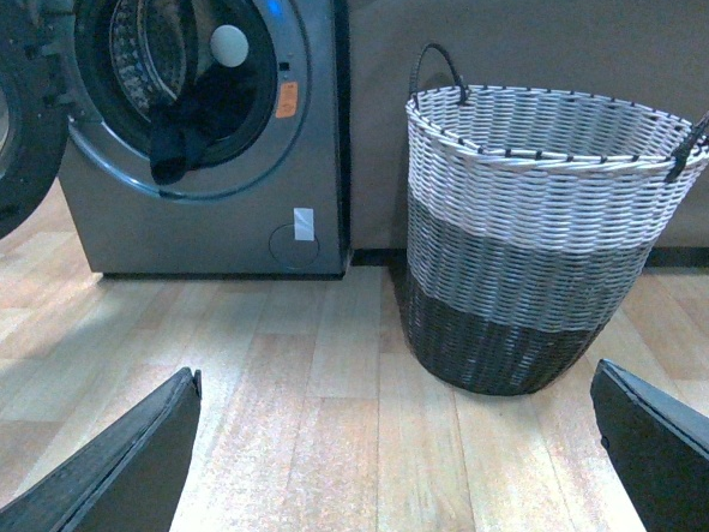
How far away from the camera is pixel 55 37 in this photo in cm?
81.4

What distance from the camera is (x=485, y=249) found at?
2.240 ft

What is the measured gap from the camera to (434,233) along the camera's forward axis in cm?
72.7

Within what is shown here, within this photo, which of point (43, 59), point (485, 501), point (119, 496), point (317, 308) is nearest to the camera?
point (119, 496)

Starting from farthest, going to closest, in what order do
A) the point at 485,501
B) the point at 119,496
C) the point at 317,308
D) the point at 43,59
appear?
the point at 317,308, the point at 43,59, the point at 485,501, the point at 119,496

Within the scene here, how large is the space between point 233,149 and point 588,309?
69.0 cm

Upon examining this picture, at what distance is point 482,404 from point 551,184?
0.396 meters

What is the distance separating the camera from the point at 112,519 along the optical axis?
0.229ft

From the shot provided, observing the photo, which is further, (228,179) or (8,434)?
(228,179)

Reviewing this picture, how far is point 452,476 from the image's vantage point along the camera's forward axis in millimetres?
686

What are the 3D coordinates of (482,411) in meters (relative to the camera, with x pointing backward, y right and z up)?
(-0.796, 0.213, -0.241)

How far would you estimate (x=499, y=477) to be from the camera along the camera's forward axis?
684 mm

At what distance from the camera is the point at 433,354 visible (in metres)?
0.843

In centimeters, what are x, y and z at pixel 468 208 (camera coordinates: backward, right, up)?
(-66.7, 15.8, 8.0)

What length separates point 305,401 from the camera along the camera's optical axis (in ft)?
2.672

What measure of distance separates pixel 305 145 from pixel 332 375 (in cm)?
44.0

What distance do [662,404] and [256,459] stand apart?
70.7 centimetres

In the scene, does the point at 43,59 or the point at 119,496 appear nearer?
the point at 119,496

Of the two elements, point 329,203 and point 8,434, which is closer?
point 8,434

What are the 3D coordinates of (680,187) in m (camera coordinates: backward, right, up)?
(-0.619, 0.420, 0.101)

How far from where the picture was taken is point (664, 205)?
0.619m

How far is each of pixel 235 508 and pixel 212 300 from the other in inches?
20.30

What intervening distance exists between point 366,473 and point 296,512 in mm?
113
